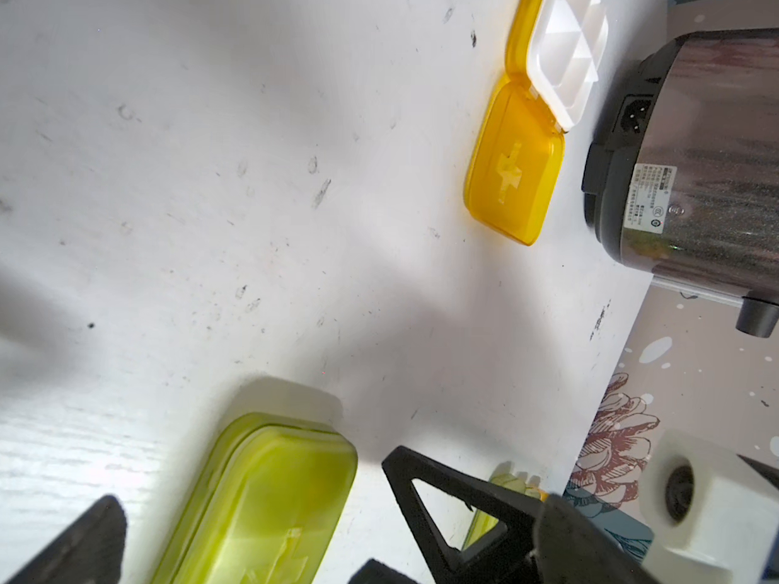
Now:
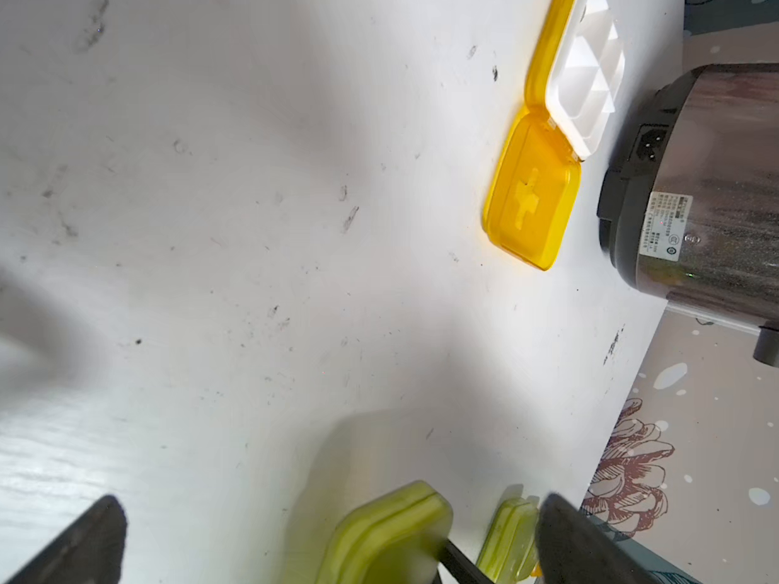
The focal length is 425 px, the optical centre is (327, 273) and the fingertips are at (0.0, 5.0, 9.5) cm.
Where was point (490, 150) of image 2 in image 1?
[470, 121]
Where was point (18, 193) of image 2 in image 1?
out of view
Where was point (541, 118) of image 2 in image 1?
[523, 87]
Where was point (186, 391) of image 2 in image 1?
[148, 377]
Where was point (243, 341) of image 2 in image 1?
[209, 323]
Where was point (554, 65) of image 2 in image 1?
[535, 30]
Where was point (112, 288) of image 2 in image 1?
[57, 268]
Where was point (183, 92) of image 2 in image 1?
[125, 51]
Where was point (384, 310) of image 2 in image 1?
[362, 289]
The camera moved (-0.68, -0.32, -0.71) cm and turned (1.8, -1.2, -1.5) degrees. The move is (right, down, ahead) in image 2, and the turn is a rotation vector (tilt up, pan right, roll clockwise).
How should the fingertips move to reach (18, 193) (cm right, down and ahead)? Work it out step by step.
In image 1: out of view, so can't triangulate
Estimated depth ≈ 9.2 cm
Right of the camera = (x - centre x) · depth / focal length = (18 - 327) · 9.2 / 425 = -6.7 cm
Down from the camera = (y - centre y) · depth / focal length = (193 - 273) · 9.2 / 425 = -1.7 cm
Offset = (right, down, depth) - fingertips = (-6.7, -1.7, 9.2) - (0.0, 5.0, 9.5) = (-6.7, -6.7, -0.3) cm
If I closed now, would that point be between the fingertips? no
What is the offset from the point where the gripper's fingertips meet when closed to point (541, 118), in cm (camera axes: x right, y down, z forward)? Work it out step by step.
In image 1: (523, 87)
Lens distortion: small, but non-square pixels can throw off triangulation
Estimated depth ≈ 23.4 cm
Right of the camera ≈ 11.8 cm
Down from the camera ≈ -8.0 cm
Offset = (right, down, depth) - fingertips = (11.8, -8.0, 23.4) - (0.0, 5.0, 9.5) = (11.8, -13.0, 13.9) cm
If I closed now, would that point be between the fingertips? no
